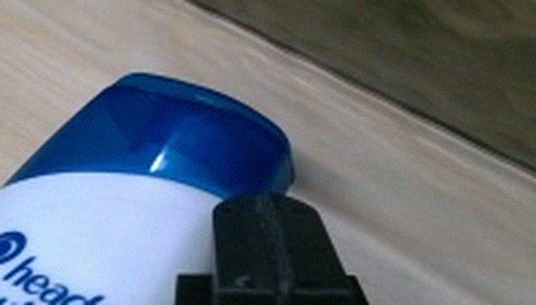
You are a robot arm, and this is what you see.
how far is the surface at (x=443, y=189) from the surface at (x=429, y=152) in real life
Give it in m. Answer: around 0.010 meters
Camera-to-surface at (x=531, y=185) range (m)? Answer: around 0.138 meters
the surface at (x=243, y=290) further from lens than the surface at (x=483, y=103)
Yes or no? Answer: no
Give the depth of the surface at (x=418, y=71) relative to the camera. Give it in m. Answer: around 0.136 meters
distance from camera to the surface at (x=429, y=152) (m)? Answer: around 0.145 meters
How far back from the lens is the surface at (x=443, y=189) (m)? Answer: around 0.139 meters
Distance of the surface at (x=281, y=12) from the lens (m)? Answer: around 0.151 meters
